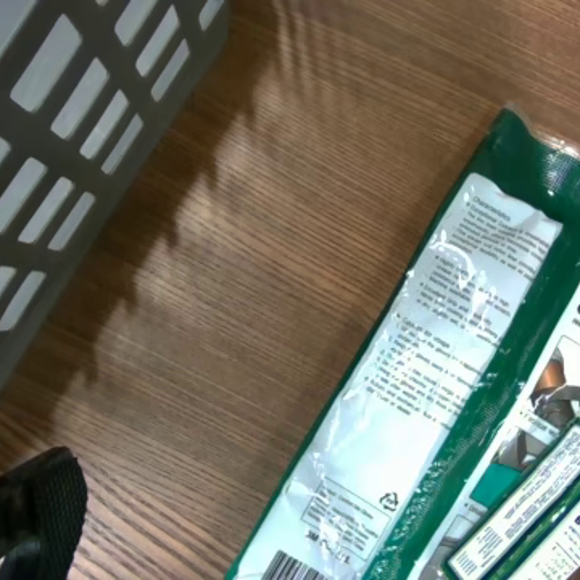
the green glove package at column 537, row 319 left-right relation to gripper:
Right.
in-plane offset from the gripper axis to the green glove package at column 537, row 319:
8 centimetres to the right and 5 centimetres down.
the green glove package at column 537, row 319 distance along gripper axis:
14 centimetres.
